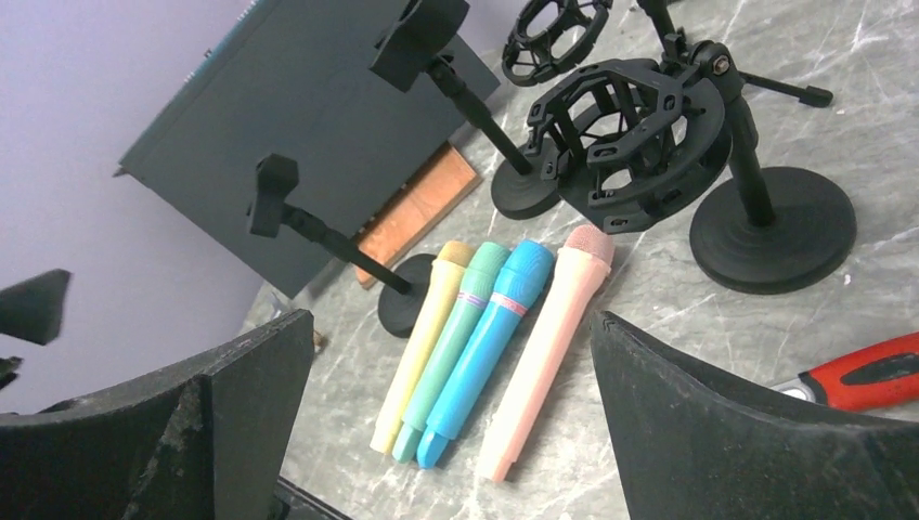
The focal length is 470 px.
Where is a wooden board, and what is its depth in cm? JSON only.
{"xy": [444, 179], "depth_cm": 65.1}
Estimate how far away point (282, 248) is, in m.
0.677
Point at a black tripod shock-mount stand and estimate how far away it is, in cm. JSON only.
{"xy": [774, 221], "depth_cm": 35.0}
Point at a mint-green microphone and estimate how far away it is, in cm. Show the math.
Location: (480, 276)
Edges: (397, 459), (495, 244)
Size in the image = √((495 - 397)² + (459 - 244)²) = 236 px
True size ≈ 23.2 cm
Distance = focal length × true size / size in the image = 470 × 23.2 / 236 = 46.2 cm
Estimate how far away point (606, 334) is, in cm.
13.0
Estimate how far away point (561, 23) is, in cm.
35.2
